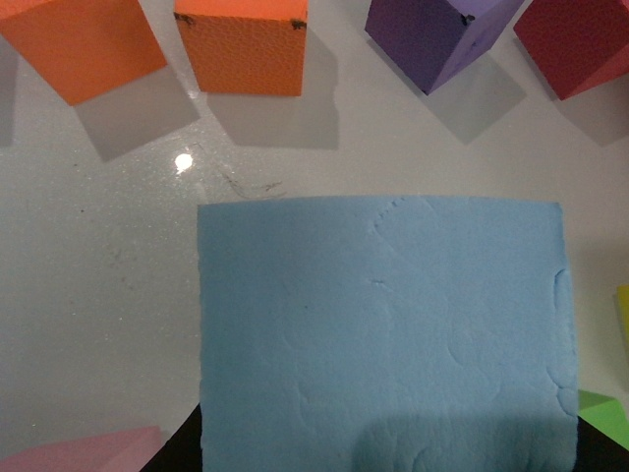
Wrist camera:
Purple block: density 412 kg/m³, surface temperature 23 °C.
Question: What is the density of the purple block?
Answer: 412 kg/m³

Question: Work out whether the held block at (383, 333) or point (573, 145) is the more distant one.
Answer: Point (573, 145) is the farther one.

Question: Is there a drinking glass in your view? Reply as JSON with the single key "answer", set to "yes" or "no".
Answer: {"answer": "no"}

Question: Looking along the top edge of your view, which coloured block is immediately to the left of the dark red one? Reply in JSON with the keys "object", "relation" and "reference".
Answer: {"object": "purple block", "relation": "left of", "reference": "dark red block"}

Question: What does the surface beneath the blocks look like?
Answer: Smooth, shiny, greyish-white

